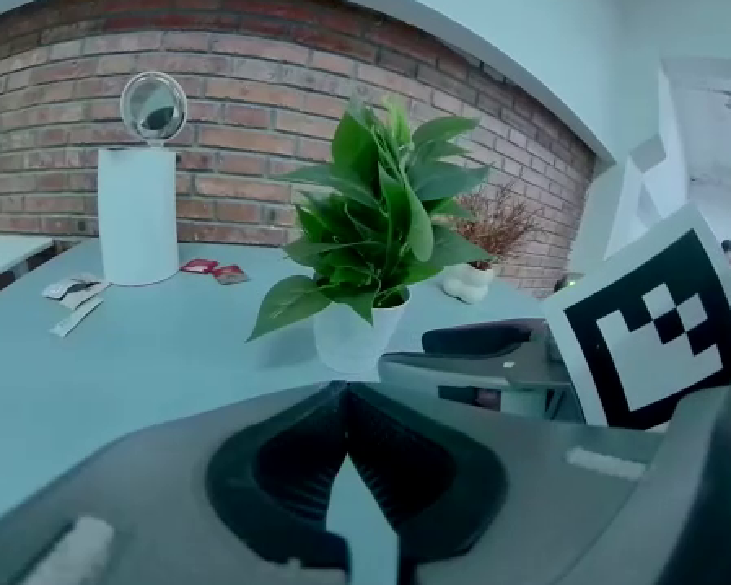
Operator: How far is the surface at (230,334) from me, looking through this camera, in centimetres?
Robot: 27.4 cm
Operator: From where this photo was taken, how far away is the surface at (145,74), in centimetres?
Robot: 21.4 cm
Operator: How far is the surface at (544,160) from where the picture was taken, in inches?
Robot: 32.9 in
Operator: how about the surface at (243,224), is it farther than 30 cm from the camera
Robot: yep
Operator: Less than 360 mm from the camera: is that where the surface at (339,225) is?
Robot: yep
